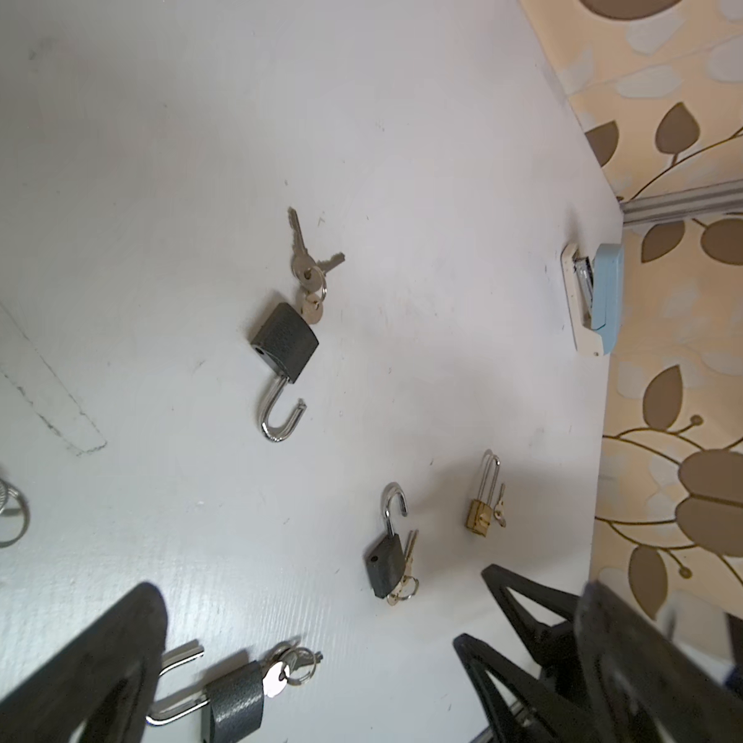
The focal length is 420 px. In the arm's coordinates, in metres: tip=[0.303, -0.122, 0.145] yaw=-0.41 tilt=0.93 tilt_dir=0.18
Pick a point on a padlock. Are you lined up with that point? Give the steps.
Padlock: at (285, 342)
Where the gripper would land if it went straight down: (142, 495)
Offset right in the image: about 0.064 m
Offset up in the image: about 0.065 m
Image right, in the arm's axes = (cos(yaw), sin(yaw)) = (cos(-0.41), sin(-0.41)) = (0.917, -0.399)
Image up, in the arm's axes = (-sin(yaw), cos(yaw)) = (0.399, 0.917)
Move = offset right * image right + offset up * image up = 0.064 * (0.917, -0.399) + 0.065 * (0.399, 0.917) = (0.085, 0.034) m
Target = tip + move = (0.303, -0.122) + (0.085, 0.034) = (0.388, -0.088) m
Length of the move = sqrt(0.085^2 + 0.034^2) = 0.092 m
Lined up (within 0.02 m)? 0.092 >= 0.02, so no
